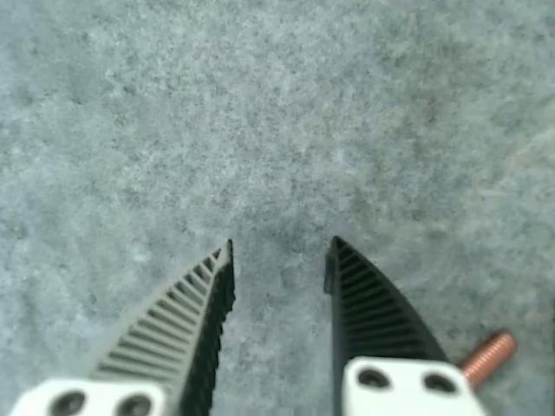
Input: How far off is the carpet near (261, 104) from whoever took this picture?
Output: Approx. 13.4 cm
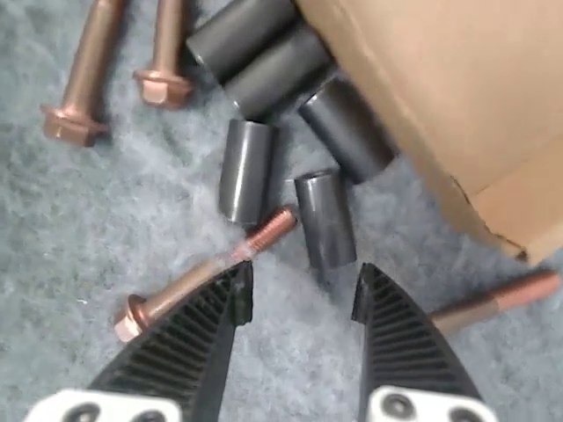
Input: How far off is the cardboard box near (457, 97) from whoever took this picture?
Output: Approx. 15.1 cm
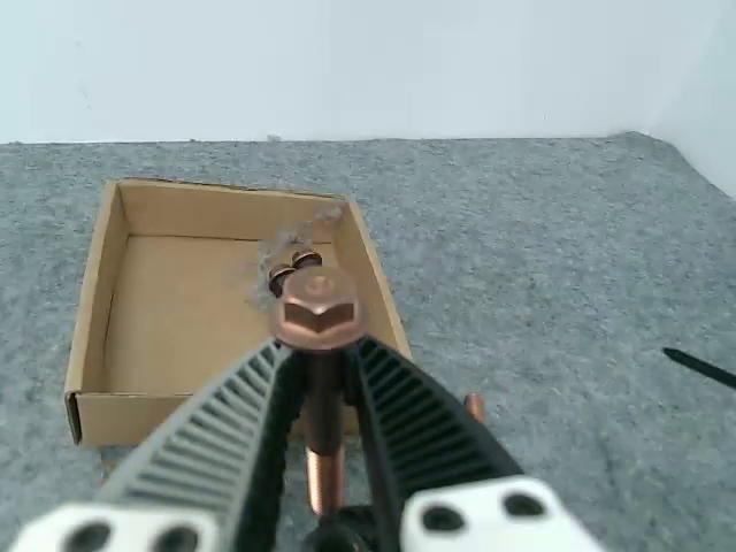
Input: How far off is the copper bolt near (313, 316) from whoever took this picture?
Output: Approx. 11.6 cm
